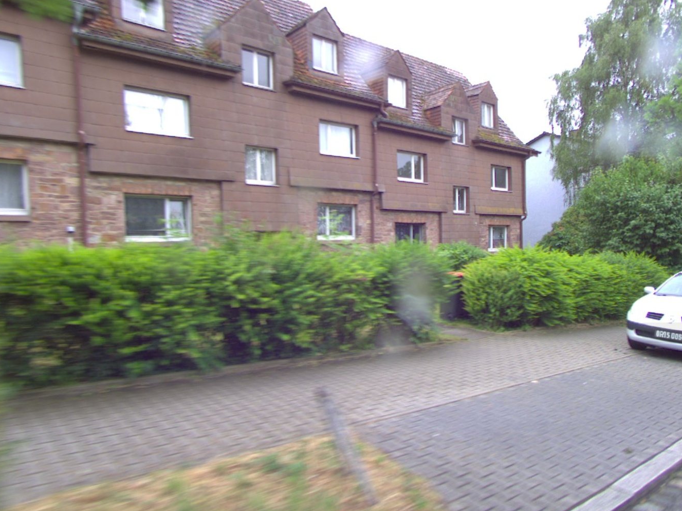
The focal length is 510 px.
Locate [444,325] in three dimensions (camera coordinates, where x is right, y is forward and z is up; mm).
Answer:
(2122, 10365, -1377)

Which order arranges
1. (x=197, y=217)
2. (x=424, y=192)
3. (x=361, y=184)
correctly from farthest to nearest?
(x=424, y=192) → (x=361, y=184) → (x=197, y=217)

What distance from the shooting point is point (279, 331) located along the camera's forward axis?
255 inches

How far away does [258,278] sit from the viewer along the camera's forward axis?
246 inches

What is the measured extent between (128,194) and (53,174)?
1.75 m

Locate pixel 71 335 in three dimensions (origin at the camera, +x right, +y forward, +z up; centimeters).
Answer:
(-283, 539, -81)

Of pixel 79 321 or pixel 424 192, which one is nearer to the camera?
pixel 79 321

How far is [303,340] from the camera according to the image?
276 inches

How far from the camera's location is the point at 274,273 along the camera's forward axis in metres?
6.45

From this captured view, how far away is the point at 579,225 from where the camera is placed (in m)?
22.5

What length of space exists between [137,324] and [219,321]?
3.50 feet

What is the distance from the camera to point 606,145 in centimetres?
2643

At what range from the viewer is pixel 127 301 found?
5.20m

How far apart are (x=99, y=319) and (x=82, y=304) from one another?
22.8 inches

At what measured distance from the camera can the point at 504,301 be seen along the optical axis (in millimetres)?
9848

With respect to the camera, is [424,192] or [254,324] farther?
[424,192]

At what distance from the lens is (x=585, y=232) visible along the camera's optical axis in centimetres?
1960

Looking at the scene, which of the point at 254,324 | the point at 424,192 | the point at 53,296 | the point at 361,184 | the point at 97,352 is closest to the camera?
the point at 53,296

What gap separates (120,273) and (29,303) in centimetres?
84

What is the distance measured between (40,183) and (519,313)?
36.1 ft

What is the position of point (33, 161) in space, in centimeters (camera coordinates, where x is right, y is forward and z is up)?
(-688, 1156, 202)

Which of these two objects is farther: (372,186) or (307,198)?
(372,186)

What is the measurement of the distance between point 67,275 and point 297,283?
264 cm
